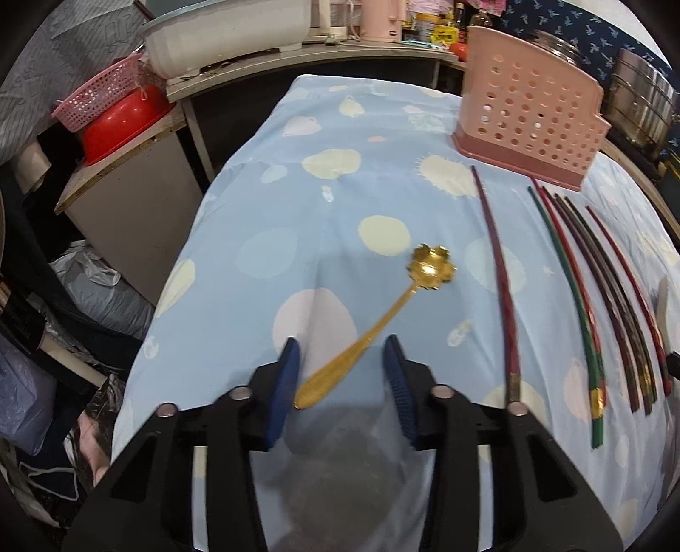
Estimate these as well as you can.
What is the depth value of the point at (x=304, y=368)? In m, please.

0.118 meters

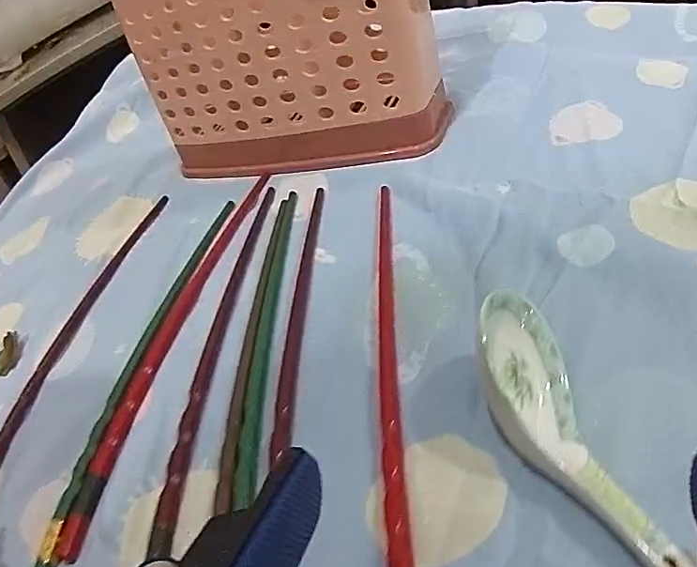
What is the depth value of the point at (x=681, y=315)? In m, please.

0.188 meters

